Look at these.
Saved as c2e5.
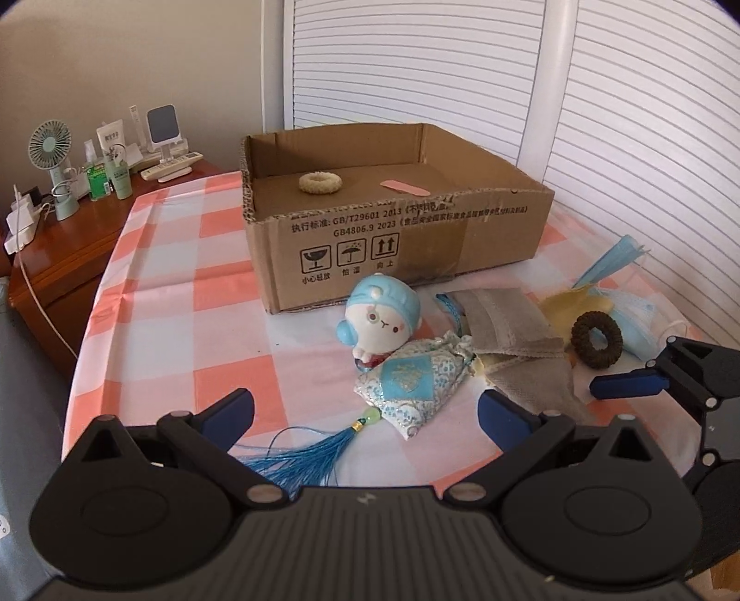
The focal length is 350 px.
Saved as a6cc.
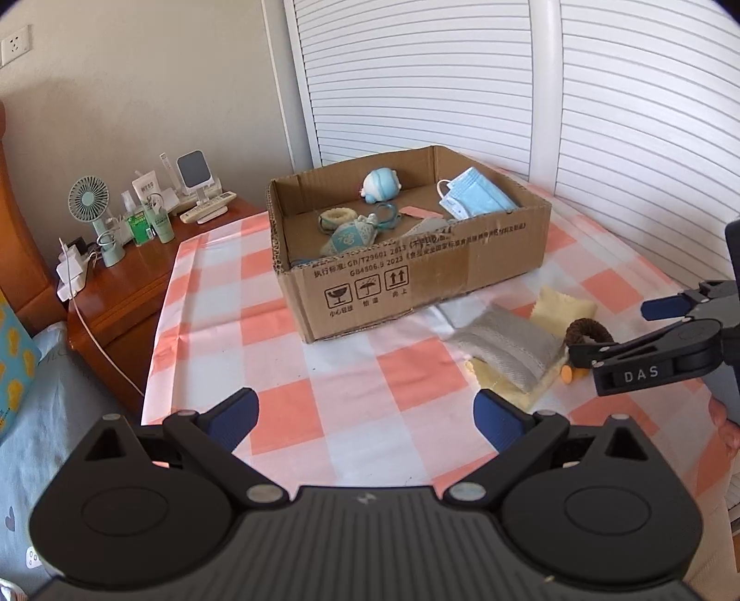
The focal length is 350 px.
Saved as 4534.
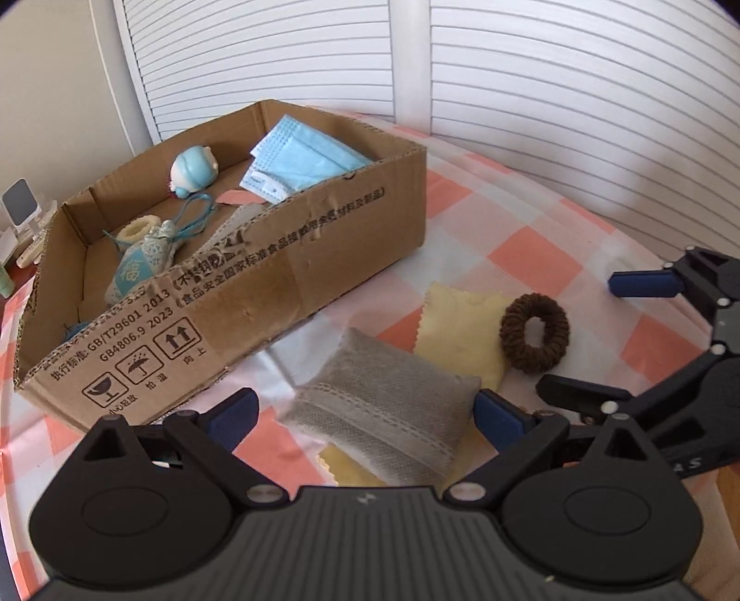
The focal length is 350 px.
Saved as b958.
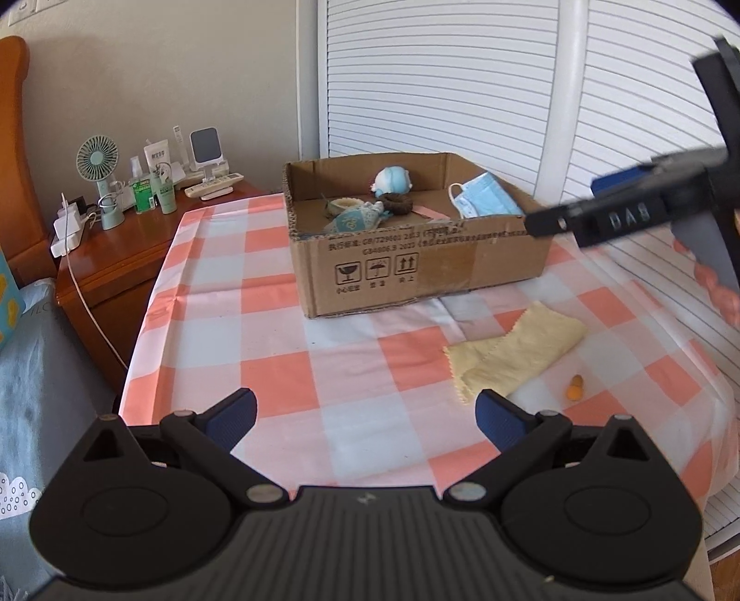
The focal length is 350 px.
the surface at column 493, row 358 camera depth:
25 cm
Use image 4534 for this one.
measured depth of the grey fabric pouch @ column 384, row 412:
14 cm
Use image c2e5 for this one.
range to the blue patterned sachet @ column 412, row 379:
19 cm
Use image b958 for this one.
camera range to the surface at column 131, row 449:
6 cm
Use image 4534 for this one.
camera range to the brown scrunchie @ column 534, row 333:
18 cm
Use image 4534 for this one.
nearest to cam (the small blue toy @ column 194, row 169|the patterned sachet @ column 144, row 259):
The patterned sachet
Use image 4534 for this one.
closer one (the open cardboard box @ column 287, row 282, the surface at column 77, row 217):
The open cardboard box @ column 287, row 282
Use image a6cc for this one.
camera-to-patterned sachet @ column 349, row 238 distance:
34 cm
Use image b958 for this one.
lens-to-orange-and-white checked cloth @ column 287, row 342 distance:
28 cm
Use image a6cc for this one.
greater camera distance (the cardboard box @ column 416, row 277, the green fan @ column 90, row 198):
The green fan
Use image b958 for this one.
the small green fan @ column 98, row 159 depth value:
51 cm
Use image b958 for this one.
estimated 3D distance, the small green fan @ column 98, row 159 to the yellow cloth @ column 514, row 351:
81 cm
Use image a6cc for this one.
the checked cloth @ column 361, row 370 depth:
27 cm
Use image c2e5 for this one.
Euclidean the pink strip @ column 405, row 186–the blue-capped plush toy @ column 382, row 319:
23 cm
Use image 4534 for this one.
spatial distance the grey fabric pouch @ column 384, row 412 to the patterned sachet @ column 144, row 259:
19 cm
